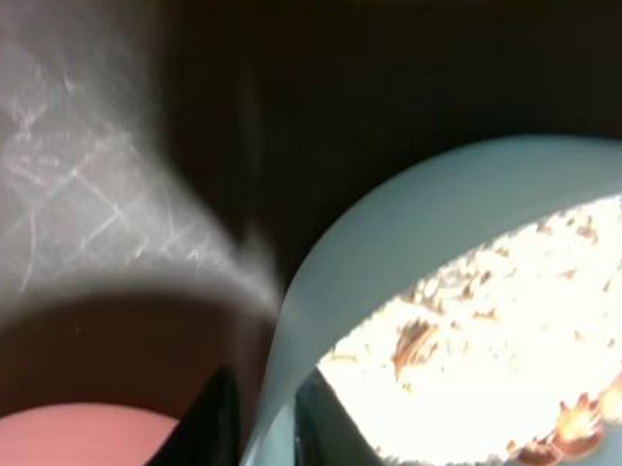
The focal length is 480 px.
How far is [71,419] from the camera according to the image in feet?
0.39

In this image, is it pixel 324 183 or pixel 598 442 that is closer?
pixel 324 183

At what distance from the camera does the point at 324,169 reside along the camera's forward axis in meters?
0.10

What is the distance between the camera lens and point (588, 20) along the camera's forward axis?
0.10 meters

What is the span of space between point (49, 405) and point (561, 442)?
145mm

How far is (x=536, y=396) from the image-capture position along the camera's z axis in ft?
0.45

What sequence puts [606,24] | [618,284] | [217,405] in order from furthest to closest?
[618,284]
[606,24]
[217,405]

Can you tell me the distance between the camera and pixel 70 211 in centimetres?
9.8

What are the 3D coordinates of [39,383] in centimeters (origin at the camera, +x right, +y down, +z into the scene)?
(-7.1, 3.9, 11.9)

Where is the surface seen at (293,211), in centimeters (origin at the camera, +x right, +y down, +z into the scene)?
(-0.4, -0.5, 10.6)

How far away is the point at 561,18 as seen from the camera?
9.4 centimetres

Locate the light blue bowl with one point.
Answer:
(385, 247)

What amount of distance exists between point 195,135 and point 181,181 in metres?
0.01

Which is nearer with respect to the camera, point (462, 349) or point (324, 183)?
point (324, 183)

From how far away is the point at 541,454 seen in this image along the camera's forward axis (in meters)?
0.15

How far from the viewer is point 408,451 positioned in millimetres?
139

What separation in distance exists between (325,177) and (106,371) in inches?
2.97

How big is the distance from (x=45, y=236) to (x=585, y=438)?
0.16m
